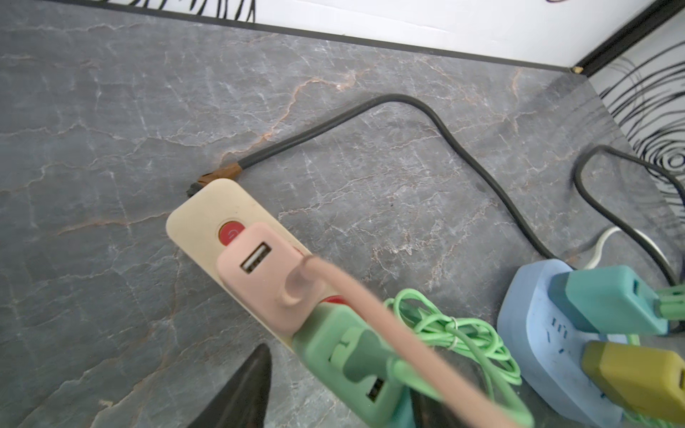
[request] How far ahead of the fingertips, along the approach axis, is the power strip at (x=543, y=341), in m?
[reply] 0.058 meters
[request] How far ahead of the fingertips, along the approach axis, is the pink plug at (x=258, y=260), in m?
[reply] 0.013 meters
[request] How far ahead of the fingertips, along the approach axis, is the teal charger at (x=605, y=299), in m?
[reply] 0.059 meters
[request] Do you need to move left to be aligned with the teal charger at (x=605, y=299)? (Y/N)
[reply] N
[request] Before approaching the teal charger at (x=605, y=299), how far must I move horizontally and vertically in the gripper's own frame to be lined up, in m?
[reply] right by 0.181 meters and down by 0.033 meters
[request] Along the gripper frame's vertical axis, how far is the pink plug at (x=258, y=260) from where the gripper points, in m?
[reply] up by 0.032 meters
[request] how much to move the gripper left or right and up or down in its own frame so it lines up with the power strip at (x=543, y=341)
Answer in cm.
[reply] right by 15.3 centimeters and down by 7.1 centimeters
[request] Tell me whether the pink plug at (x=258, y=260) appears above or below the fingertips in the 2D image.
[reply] above
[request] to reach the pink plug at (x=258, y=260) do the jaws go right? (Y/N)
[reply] N
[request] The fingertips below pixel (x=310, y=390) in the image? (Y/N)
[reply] N
